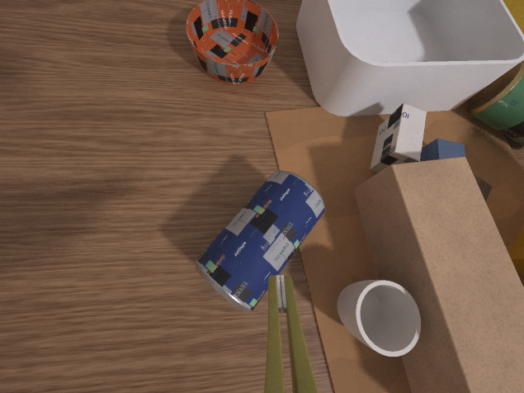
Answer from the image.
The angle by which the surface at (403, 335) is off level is 88 degrees.
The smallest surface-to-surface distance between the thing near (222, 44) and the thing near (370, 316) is 10.6 inches.
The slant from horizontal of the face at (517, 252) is 90 degrees.
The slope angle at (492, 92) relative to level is 90 degrees.
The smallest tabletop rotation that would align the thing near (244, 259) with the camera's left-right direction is 51 degrees.
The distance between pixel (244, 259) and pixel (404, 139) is 8.7 inches.
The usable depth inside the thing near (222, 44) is 1.5 inches.
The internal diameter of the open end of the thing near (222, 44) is 4.4 inches.
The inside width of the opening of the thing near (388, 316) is 2.0 inches.
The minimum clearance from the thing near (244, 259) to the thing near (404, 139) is 4.1 inches.
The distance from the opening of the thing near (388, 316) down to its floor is 1.7 inches.
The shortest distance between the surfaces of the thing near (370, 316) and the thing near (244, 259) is 2.5 inches.
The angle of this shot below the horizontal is 71 degrees.
